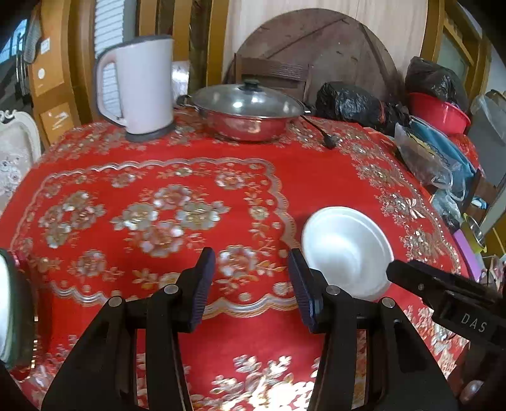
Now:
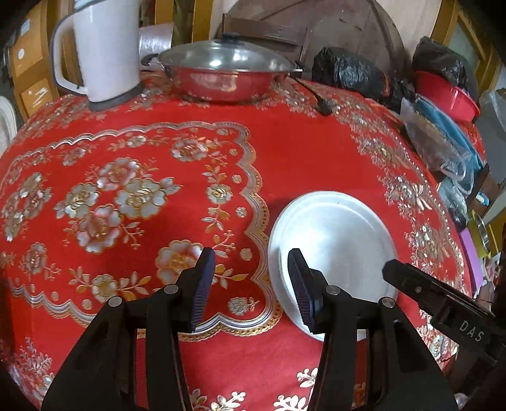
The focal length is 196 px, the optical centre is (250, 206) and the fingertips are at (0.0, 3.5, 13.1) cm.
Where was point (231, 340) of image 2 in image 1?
[277, 314]
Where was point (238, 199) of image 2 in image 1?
[273, 216]
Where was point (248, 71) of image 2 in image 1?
[268, 118]
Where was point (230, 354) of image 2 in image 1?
[277, 326]
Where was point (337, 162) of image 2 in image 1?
[342, 186]
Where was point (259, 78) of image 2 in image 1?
[277, 122]
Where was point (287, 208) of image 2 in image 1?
[308, 221]
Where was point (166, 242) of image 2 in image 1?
[223, 246]
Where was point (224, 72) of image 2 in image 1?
[250, 118]
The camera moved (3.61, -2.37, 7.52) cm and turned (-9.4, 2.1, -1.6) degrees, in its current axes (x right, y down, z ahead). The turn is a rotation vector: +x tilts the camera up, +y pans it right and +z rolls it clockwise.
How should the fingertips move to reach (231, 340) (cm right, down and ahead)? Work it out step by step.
Match in image 1: (277, 314)
Lens distortion: too large to triangulate
Depth: about 13.4 cm
Right of the camera: about -1.5 cm
Down from the camera: about 11.0 cm
From the fingertips = (right, down, depth) - fingertips = (-1.5, 11.0, 13.4) - (0.0, 3.5, 13.1) = (-1.5, 7.5, 0.3) cm
Would the fingertips close on that exact spot? no
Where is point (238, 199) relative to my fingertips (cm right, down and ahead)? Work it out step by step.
Match in image 1: (273, 216)
Lens distortion: small
Without the rotation = (273, 216) rotated by (9.4, -2.1, 1.6) degrees = (266, 184)
Parallax in x = 266 - 238 = 28 px
Pixels from centre = 266 - 250 = 16 px
Depth = (focal length * move right - pixels from centre * move ahead) / parallax = (196 * 3.61 - 16 * 7.52) / 28 = (707.56 - 120.32) / 28 = 587.24 / 28 = 21.0 cm
Right of the camera = (x - centre x) * depth / focal length = (238 - 250) * 21.0 / 196 = -1.3 cm
Down from the camera = (y - centre y) * depth / focal length = (199 - 206) * 21.0 / 196 = -0.8 cm
From the fingertips = (right, down, depth) - fingertips = (-1.3, -0.8, 21.0) - (0.0, 3.5, 13.1) = (-1.3, -4.3, 7.9) cm
Would the fingertips close on that exact spot? no
